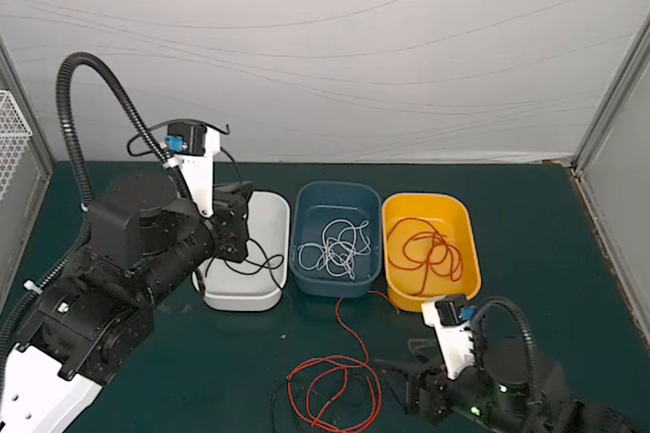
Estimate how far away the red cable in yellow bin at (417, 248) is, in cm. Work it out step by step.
Opposite edges: (397, 220), (437, 275)
Actual size ≈ 13.8 cm
Apparent size = sqrt((437 - 397)^2 + (275 - 220)^2) = 68 px
Focal length ≈ 560 px
Depth = focal length * actual size / apparent size = 560 * 13.8 / 68 = 113.6 cm
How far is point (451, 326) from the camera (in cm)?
63.5
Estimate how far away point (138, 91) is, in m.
1.120
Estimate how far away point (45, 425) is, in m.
0.416
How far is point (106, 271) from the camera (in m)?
0.475
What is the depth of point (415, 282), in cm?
104.2
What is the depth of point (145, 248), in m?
0.451
